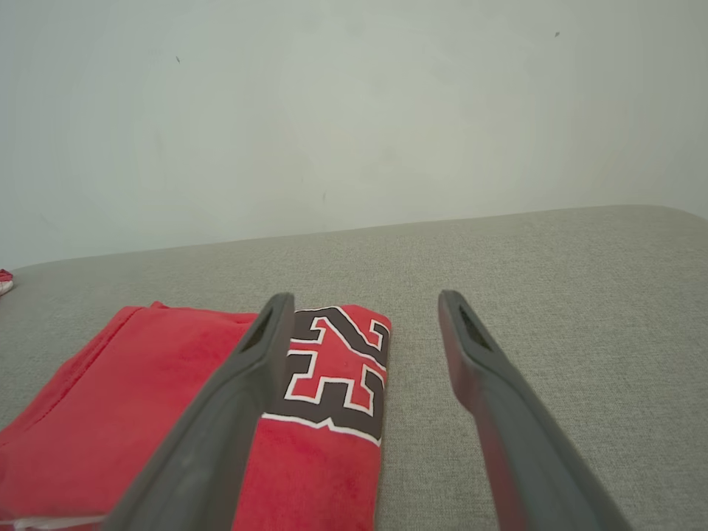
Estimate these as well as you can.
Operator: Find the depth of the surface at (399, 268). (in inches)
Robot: 13.7
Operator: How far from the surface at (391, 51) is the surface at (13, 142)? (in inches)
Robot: 27.7
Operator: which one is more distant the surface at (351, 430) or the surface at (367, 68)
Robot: surface at (367, 68)
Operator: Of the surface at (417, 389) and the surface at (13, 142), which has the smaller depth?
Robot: surface at (417, 389)
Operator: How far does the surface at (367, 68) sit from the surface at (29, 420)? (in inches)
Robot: 21.7
